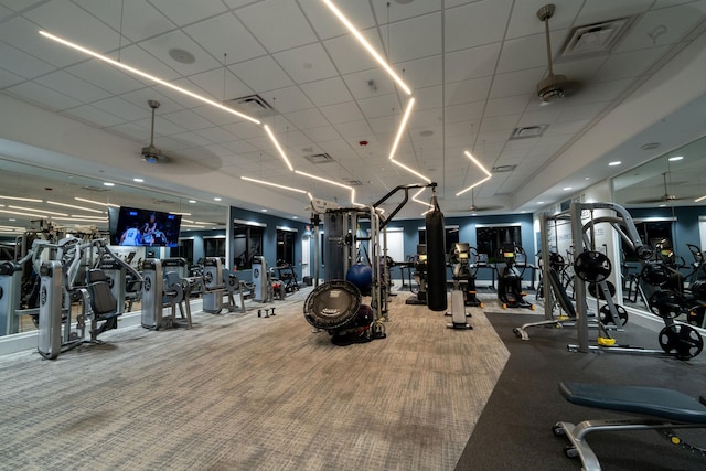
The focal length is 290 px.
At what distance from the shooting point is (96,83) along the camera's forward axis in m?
3.70

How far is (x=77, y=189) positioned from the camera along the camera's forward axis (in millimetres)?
5582

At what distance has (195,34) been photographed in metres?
2.90

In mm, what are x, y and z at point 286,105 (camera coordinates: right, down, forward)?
(-992, -1934, 4277)

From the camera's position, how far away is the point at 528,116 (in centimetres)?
468

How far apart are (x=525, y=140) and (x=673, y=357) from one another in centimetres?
402

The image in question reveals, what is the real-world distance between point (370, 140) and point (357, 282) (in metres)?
2.73

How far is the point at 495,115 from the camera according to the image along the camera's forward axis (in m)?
4.62

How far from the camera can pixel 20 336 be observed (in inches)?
164

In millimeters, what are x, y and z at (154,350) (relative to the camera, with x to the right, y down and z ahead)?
(-2800, 1622, 4070)

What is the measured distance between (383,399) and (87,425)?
2357 millimetres

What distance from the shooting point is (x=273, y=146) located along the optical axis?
5.81 m

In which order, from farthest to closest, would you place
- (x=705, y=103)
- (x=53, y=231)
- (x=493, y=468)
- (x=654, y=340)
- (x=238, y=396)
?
1. (x=53, y=231)
2. (x=654, y=340)
3. (x=705, y=103)
4. (x=238, y=396)
5. (x=493, y=468)

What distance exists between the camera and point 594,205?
12.8 ft

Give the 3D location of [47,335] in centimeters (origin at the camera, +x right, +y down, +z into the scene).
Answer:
(-401, 132, 378)

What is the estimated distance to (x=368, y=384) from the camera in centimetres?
289

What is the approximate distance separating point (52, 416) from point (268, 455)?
199cm

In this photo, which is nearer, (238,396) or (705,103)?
(238,396)

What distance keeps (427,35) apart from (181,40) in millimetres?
2527

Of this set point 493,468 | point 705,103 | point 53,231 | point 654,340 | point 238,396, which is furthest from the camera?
point 53,231

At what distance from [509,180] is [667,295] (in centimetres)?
573

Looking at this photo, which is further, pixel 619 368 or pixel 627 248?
pixel 627 248

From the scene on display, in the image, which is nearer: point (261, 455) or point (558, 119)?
point (261, 455)
